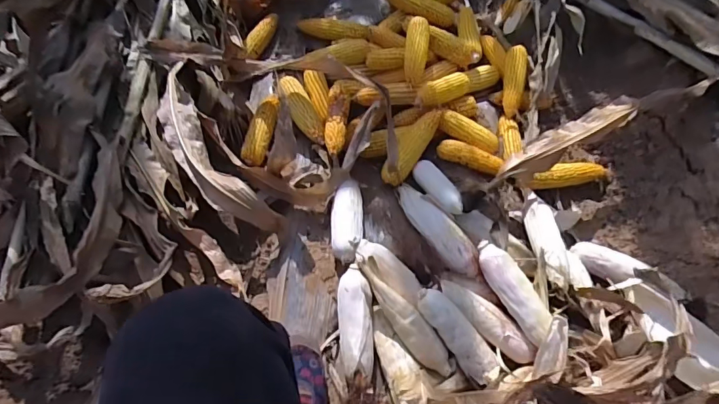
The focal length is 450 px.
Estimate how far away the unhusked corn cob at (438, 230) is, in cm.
84.0
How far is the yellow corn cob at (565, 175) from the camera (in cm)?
94.3
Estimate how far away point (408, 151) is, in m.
0.910
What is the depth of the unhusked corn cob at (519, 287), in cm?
74.3
